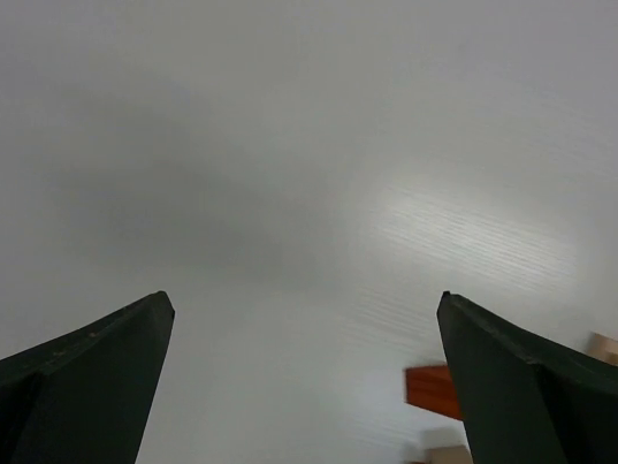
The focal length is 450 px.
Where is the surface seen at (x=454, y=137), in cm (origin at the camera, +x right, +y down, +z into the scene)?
(10.7, -6.9, 33.1)

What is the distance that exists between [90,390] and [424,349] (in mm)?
290

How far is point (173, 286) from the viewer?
1.128ft

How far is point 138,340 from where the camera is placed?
0.12 meters

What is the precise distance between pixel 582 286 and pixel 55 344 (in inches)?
14.21

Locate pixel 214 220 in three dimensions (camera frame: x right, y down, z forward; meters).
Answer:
(-0.070, -0.008, 0.339)

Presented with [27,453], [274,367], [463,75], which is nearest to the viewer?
[27,453]

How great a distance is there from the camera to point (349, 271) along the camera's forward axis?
341mm

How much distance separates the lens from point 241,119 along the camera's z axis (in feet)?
1.09

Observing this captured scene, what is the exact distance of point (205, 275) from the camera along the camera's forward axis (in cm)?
34.3

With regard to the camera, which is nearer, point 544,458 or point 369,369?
point 544,458

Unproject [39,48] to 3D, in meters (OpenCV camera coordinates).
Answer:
(-0.192, -0.131, 0.330)

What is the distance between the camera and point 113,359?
0.351 feet

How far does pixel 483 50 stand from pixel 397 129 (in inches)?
3.31

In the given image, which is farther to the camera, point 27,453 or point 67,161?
point 67,161

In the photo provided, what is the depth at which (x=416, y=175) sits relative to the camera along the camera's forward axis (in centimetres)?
33.4

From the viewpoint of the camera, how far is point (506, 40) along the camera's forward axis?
1.064 ft

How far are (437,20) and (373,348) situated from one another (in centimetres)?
24.7

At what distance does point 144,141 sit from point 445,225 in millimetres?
232

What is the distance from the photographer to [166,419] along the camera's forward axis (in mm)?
354

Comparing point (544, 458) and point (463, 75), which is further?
point (463, 75)

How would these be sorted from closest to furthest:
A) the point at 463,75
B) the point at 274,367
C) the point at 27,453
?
the point at 27,453 → the point at 463,75 → the point at 274,367

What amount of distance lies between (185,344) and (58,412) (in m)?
0.27
